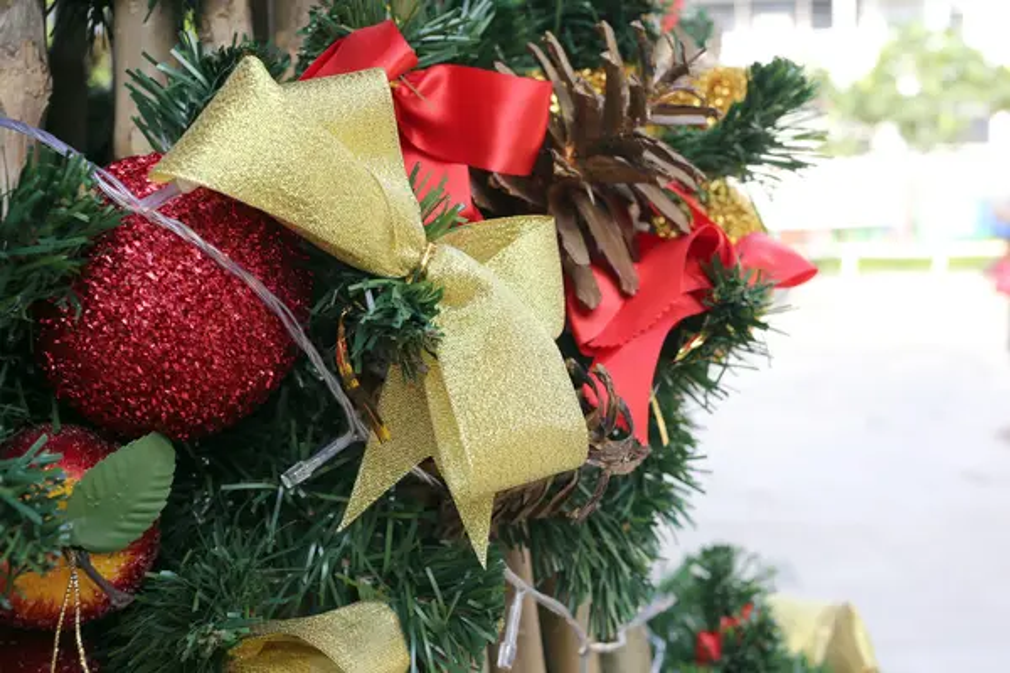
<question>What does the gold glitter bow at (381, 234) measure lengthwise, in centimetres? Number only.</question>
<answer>13.4</answer>
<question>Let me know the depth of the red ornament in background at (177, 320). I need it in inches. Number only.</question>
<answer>15.7</answer>
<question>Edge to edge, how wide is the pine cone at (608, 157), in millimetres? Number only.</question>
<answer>68</answer>
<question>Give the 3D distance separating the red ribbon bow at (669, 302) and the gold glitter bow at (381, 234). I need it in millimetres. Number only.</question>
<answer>113</answer>
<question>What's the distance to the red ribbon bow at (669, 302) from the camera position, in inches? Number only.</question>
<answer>19.2</answer>
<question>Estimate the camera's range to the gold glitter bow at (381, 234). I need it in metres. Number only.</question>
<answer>0.412</answer>
